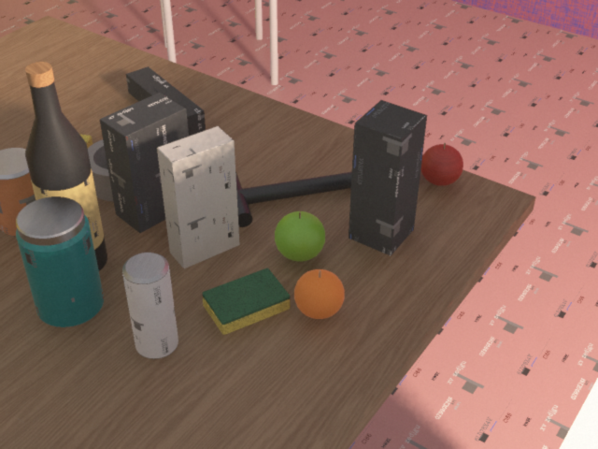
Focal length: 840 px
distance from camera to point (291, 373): 40.0 inches
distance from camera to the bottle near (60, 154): 40.3 inches
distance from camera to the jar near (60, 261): 39.3 inches
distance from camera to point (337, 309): 42.0 inches
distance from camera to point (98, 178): 49.4 inches
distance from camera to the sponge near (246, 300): 42.4 inches
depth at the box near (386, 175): 43.5 inches
